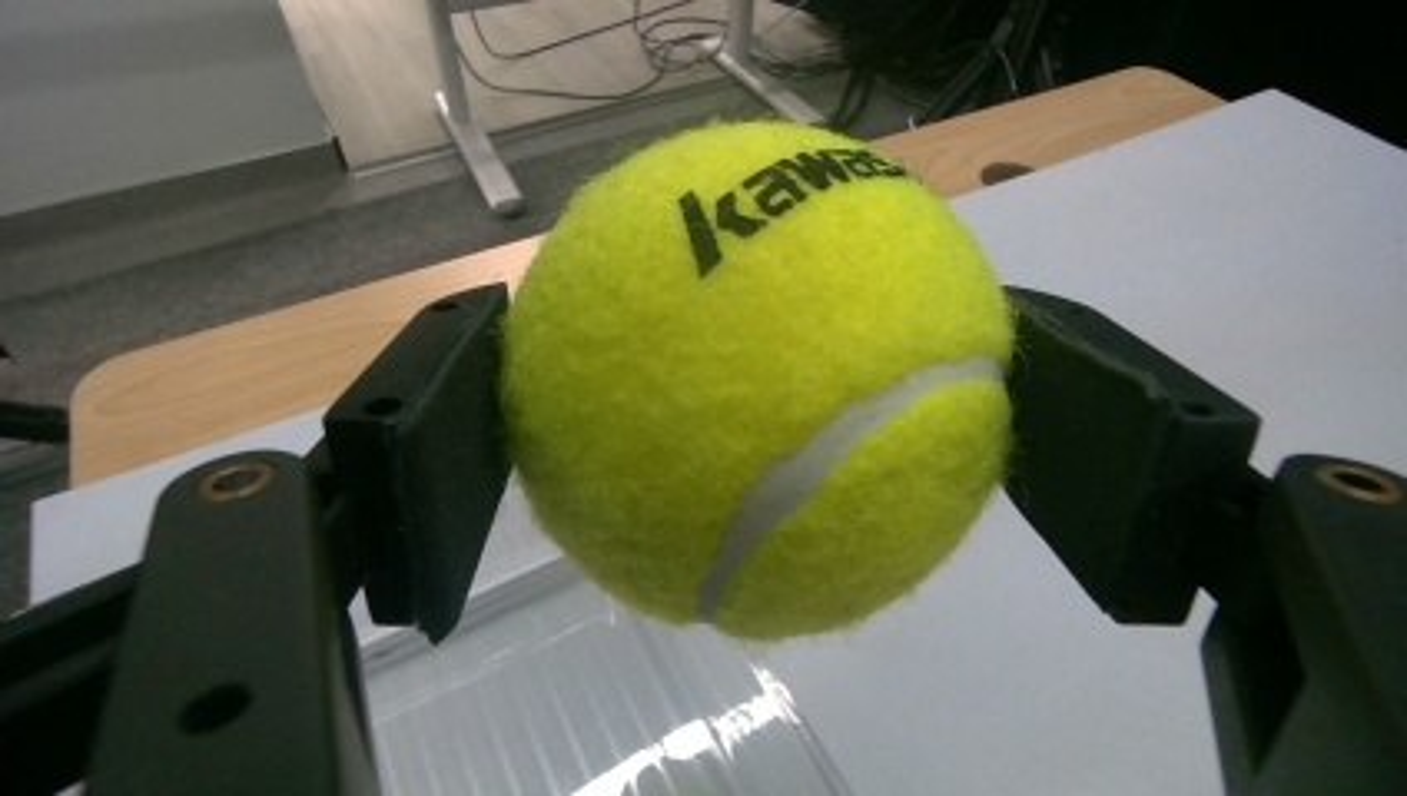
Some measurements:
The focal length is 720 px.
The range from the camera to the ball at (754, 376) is 6.2 centimeters.
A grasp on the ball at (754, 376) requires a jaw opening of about 5.3 centimeters.
